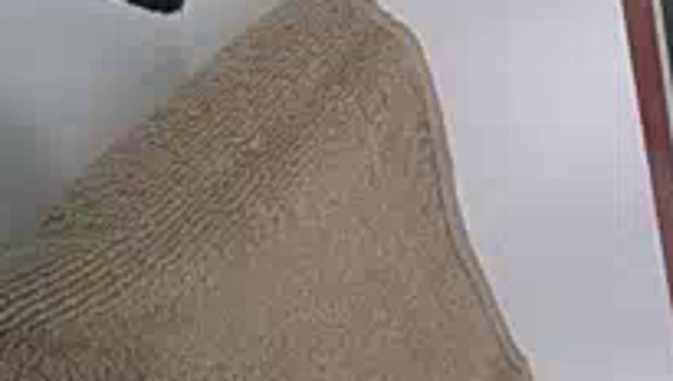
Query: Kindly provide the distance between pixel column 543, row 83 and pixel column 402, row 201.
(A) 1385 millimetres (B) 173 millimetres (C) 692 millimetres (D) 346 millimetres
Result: B
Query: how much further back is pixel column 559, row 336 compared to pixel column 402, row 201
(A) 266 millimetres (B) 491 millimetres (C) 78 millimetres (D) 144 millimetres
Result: D
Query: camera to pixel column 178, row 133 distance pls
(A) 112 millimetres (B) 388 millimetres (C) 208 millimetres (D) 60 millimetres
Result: C
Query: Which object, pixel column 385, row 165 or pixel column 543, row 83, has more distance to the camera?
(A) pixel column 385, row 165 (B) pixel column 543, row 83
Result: B
